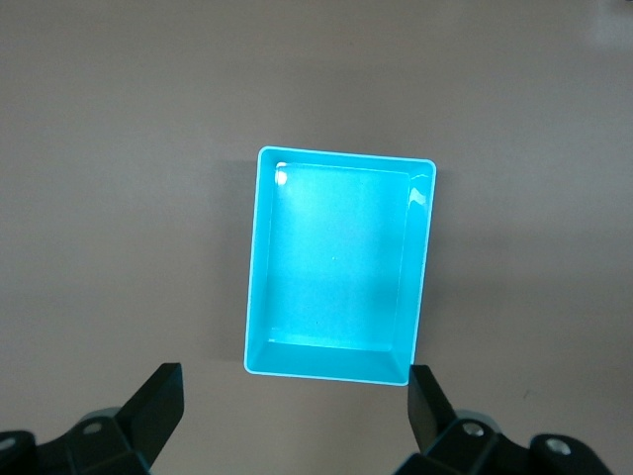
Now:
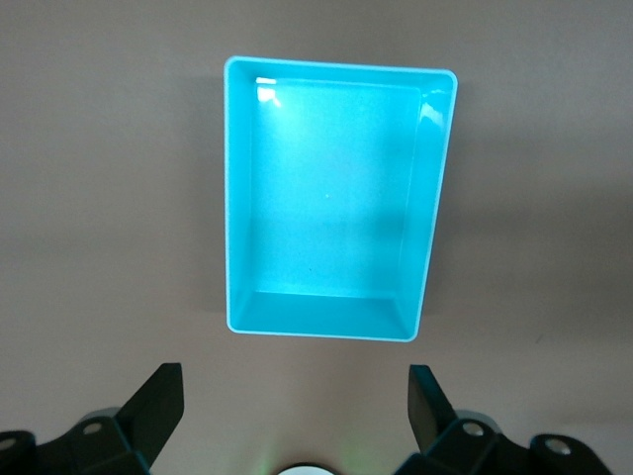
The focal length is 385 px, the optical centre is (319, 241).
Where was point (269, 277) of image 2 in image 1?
[281, 329]
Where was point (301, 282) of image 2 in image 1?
[308, 334]
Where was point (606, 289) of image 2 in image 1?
[581, 347]
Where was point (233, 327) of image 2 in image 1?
[249, 367]
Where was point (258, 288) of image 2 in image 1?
[271, 338]
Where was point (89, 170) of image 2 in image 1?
[135, 232]
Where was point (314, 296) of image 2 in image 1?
[319, 347]
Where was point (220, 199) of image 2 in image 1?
[242, 259]
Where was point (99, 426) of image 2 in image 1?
on the gripper
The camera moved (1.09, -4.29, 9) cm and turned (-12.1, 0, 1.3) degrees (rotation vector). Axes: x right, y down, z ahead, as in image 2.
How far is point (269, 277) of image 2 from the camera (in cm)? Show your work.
Same point in image 1: (281, 329)
Lens distortion: small
Without the rotation = (281, 329) rotated by (12.1, 0, -1.3) degrees = (283, 247)
Disparity in y = 247 - 277 = -30 px
Pixels from centre = 247 - 241 = 6 px
Depth = (focal length · move down - pixels from centre · move ahead) / disparity = (385 · (-4.29) - 6 · 9) / (-30) = (-1651.65 - 54) / (-30) = -1705.65 / (-30) = 56.9 cm
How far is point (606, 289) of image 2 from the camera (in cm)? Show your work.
Same point in image 1: (581, 347)
Lens distortion: small
Without the rotation = (581, 347) rotated by (12.1, 0, -1.3) degrees = (574, 257)
Disparity in x = 574 - 606 = -32 px
Pixels from centre = 574 - 319 = 255 px
Depth = (focal length · move right - pixels from centre · move ahead) / disparity = (385 · 1.09 - 255 · 9) / (-32) = (419.65 - 2295) / (-32) = -1875.35 / (-32) = 58.6 cm
